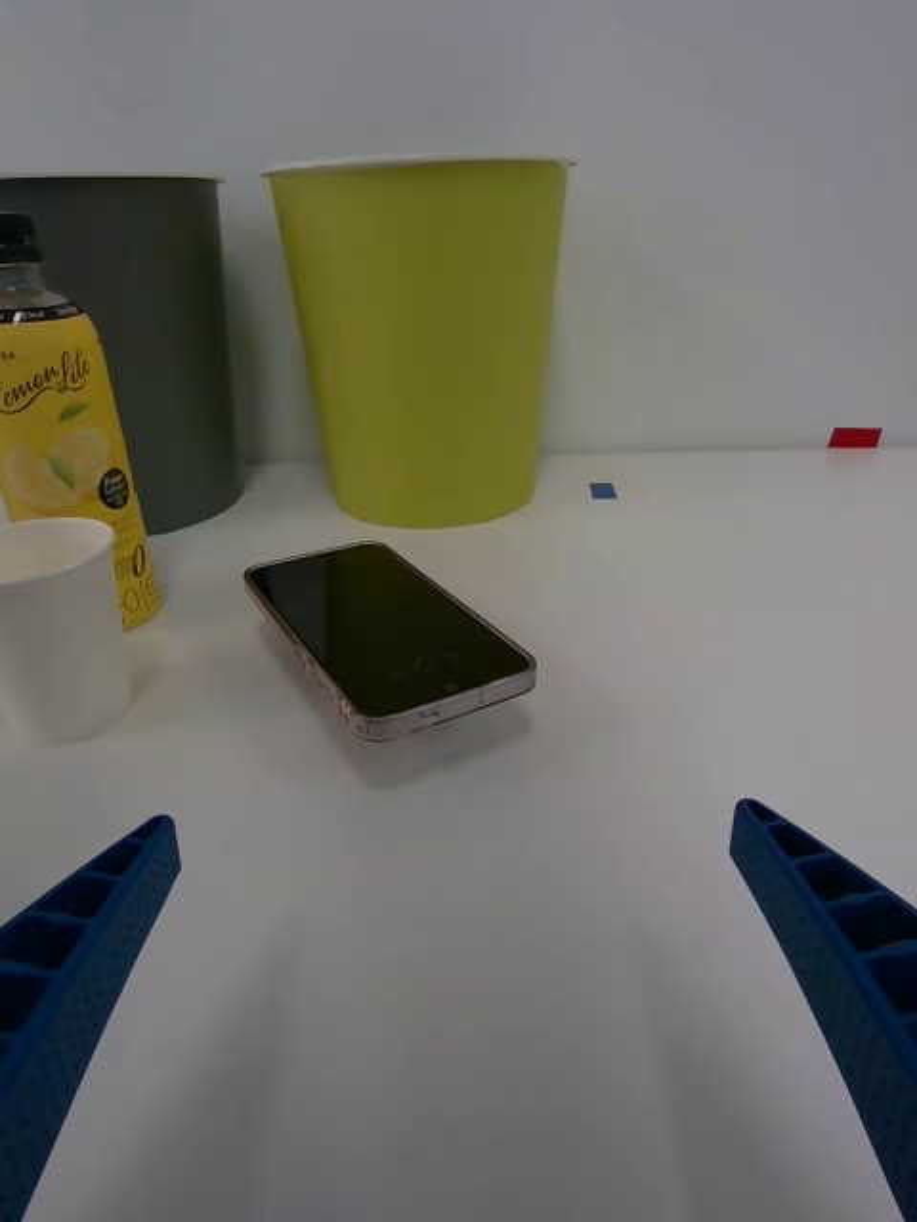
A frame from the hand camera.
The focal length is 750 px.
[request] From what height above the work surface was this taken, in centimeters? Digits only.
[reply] 20.0
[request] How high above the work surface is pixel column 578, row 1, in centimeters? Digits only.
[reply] 33.1
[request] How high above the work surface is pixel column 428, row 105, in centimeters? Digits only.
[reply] 27.3
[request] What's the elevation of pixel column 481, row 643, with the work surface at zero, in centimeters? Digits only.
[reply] 3.9
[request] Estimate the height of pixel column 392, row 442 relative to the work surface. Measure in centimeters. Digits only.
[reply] 6.2
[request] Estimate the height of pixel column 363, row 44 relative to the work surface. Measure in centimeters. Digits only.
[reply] 31.1
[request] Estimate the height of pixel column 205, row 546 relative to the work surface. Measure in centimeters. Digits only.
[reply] 0.0
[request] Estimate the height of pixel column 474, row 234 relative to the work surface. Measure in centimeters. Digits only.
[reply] 18.9
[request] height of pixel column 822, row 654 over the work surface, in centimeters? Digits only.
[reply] 0.0
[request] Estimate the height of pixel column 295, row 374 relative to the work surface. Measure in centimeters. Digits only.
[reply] 8.0
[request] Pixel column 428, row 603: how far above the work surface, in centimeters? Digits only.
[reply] 3.9
